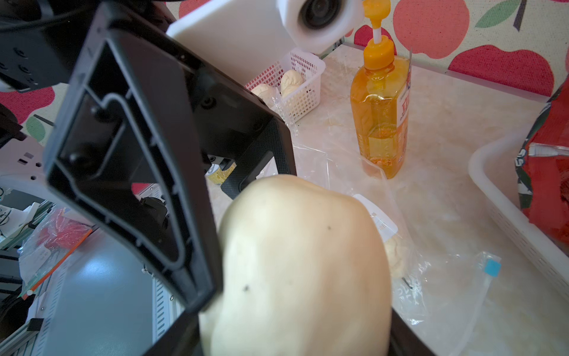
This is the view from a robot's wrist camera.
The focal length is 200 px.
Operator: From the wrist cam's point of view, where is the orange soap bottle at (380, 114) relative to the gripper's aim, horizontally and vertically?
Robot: right by 128 millimeters and up by 31 millimeters
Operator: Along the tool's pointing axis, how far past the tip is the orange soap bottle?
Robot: approx. 218 millimeters
